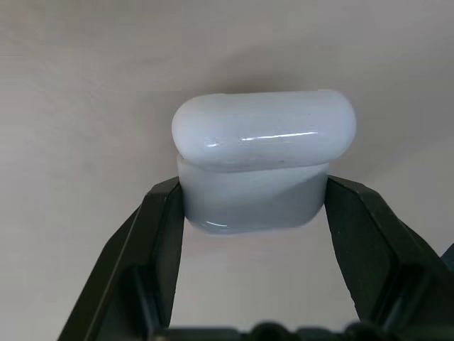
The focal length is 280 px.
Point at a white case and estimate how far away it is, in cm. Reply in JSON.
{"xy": [263, 167], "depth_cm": 8.1}
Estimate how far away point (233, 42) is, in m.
0.093
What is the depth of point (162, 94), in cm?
9.4
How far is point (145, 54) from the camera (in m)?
0.092
